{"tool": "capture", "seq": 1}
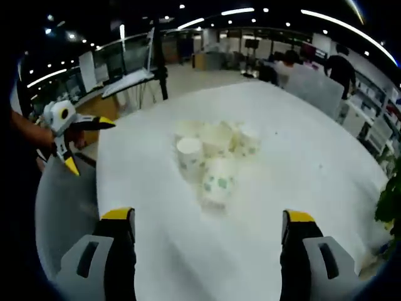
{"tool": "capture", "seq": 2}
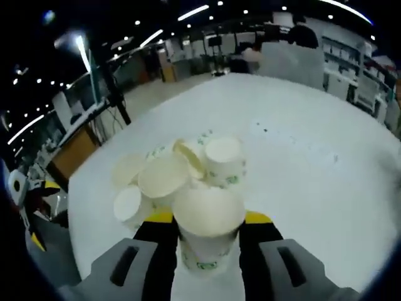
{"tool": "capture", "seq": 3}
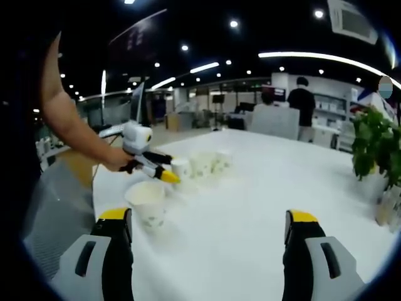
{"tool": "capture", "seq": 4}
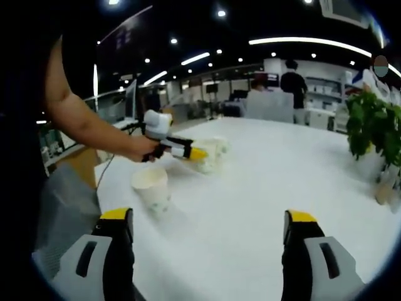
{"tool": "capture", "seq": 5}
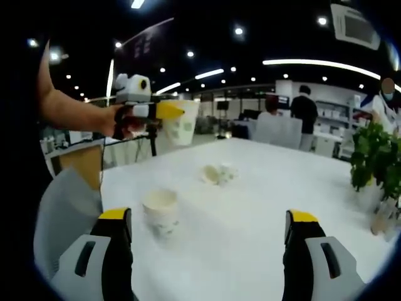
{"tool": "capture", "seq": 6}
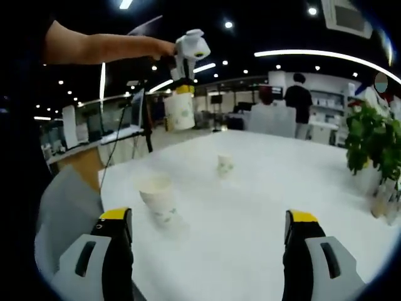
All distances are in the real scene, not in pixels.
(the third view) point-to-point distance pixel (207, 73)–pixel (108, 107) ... 458 cm
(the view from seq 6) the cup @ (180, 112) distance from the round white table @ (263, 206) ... 31 cm
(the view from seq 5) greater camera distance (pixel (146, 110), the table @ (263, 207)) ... the table @ (263, 207)
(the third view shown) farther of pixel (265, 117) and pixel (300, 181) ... pixel (265, 117)
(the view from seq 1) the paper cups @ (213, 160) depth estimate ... 26 cm
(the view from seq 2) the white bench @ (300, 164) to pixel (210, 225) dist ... 24 cm
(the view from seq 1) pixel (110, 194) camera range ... 26 cm
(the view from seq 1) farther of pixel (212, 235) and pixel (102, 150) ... pixel (102, 150)
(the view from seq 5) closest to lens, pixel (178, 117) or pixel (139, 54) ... pixel (178, 117)
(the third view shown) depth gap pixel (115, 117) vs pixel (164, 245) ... 454 cm
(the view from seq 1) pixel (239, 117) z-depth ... 50 cm
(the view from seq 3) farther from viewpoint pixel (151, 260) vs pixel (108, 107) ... pixel (108, 107)
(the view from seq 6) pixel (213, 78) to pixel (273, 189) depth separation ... 482 cm
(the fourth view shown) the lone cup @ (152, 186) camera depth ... 20 cm
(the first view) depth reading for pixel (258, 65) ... 376 cm
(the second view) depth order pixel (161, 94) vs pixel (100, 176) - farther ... pixel (161, 94)
